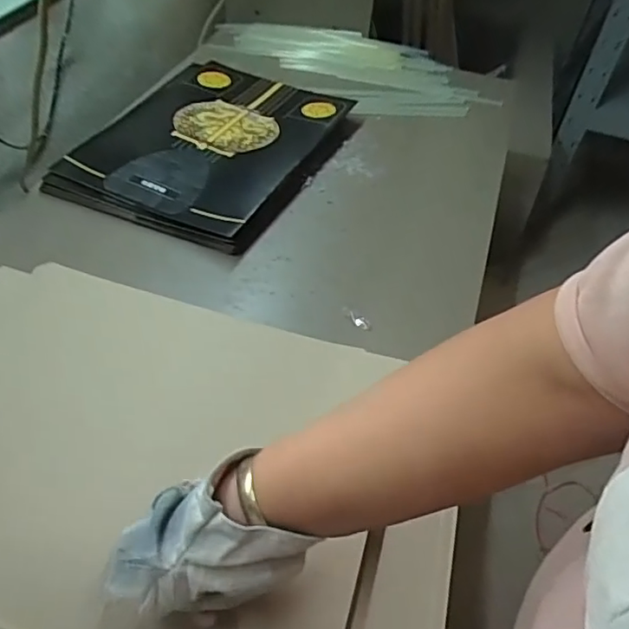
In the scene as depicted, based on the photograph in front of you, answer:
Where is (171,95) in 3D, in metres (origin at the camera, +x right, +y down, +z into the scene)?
(-0.229, -0.352, 0.924)

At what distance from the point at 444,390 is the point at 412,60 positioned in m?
1.006

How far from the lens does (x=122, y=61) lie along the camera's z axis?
104.5 centimetres

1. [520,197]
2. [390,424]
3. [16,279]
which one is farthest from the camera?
[520,197]

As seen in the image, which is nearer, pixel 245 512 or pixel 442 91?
pixel 245 512

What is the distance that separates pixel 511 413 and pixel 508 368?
0.078ft

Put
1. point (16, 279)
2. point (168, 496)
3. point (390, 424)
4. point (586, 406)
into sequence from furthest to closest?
point (16, 279)
point (168, 496)
point (390, 424)
point (586, 406)

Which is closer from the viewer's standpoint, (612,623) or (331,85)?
(612,623)

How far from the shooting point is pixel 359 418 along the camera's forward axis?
1.080ft

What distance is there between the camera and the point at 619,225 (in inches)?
81.61

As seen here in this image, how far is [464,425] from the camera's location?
0.312 metres

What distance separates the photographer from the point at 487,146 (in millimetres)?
1053

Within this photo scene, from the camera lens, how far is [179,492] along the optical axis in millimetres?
362

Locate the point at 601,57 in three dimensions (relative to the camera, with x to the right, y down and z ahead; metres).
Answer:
(0.805, -0.720, 1.613)

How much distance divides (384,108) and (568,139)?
1035mm

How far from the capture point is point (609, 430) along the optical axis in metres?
0.289

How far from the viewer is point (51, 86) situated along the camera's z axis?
93.3 centimetres

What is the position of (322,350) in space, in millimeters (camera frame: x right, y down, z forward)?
(8, 36, 568)

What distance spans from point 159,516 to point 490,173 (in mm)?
916

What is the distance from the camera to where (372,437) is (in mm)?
325

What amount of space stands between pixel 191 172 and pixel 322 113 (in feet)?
0.866

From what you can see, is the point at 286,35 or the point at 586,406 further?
the point at 286,35

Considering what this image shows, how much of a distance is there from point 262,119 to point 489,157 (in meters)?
0.436
